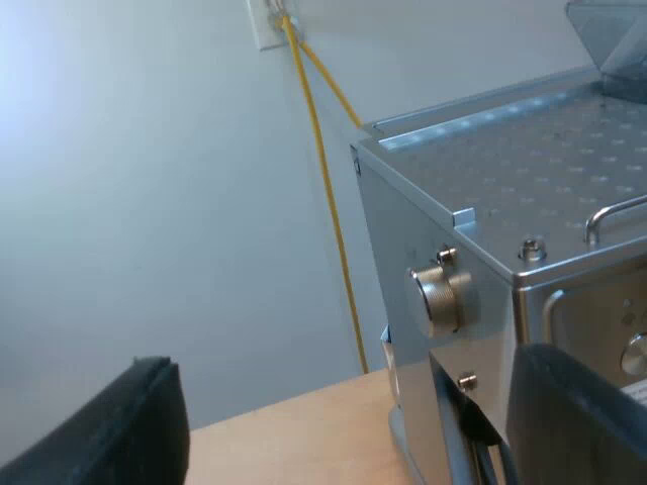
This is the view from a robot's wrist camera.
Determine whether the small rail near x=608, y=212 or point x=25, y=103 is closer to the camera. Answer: The closer one is the small rail near x=608, y=212.
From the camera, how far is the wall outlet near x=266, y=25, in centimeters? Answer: I'd say 101.5 centimeters.
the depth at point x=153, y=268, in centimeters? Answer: I'd estimate 112.0 centimeters.
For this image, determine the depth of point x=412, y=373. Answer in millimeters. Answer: Depth: 425 millimeters.
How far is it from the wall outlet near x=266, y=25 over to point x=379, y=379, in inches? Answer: Approximately 24.8 inches.
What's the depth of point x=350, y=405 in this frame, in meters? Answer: 0.671 meters from the camera.
